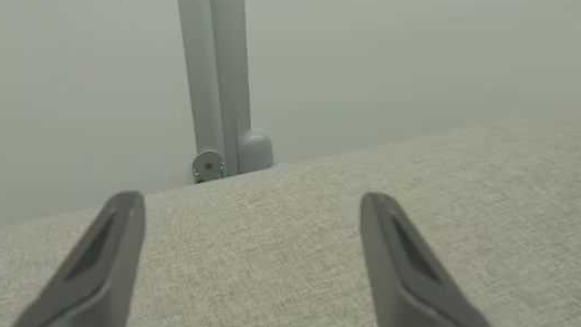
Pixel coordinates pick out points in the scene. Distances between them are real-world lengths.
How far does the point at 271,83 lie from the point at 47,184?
269 millimetres

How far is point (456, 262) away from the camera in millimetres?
217

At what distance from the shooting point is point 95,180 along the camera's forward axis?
0.56 meters

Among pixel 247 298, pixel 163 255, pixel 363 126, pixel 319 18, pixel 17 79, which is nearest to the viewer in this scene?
pixel 247 298

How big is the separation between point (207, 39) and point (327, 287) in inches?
15.99

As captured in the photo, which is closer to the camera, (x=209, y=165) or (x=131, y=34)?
(x=131, y=34)

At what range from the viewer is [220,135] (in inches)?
24.12

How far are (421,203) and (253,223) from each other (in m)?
0.08

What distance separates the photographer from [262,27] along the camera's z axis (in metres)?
0.58

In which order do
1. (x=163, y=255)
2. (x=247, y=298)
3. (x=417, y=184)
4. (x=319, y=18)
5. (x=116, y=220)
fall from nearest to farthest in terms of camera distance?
(x=116, y=220) < (x=247, y=298) < (x=163, y=255) < (x=417, y=184) < (x=319, y=18)

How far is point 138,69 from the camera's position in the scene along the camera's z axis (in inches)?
21.04

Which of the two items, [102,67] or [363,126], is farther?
[363,126]

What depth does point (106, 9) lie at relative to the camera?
0.50 meters

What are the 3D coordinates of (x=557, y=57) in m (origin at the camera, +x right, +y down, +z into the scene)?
(0.353, -0.141, 0.759)

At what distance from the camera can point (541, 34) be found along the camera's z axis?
0.73 metres

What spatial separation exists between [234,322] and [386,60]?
52.1 cm

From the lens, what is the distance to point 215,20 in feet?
1.83

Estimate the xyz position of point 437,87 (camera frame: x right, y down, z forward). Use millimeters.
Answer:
(183, -96, 705)

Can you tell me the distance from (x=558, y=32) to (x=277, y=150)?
0.40m

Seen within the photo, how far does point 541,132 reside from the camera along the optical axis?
340 mm

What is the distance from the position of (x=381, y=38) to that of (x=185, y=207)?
43.9 cm

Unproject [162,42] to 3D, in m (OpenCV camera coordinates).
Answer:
(-0.128, -0.121, 0.533)

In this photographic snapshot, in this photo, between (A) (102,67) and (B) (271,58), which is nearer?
(A) (102,67)
